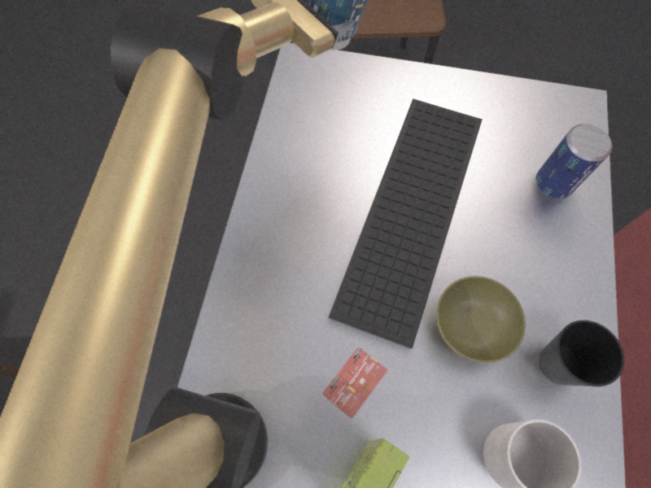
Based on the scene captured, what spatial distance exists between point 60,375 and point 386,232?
55.9cm

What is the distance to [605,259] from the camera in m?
0.769

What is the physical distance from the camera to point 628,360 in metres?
1.211

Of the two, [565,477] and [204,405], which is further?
[565,477]

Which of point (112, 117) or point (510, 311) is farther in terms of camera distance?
point (112, 117)

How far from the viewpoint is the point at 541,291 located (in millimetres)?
747

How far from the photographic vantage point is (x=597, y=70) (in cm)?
204.4

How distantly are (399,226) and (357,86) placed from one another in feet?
0.994

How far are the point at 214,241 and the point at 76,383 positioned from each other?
4.807 ft

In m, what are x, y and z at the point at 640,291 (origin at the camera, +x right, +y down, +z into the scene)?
(0.789, 0.119, 1.212)

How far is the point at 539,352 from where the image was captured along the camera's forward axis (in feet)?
2.329

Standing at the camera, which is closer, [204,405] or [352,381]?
[204,405]

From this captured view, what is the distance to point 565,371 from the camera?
0.614 metres

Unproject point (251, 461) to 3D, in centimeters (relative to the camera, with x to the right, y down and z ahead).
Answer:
(-9.4, 27.8, 61.8)

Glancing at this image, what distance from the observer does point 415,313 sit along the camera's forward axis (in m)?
0.714

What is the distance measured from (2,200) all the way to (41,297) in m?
0.435

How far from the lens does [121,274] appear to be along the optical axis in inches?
12.75
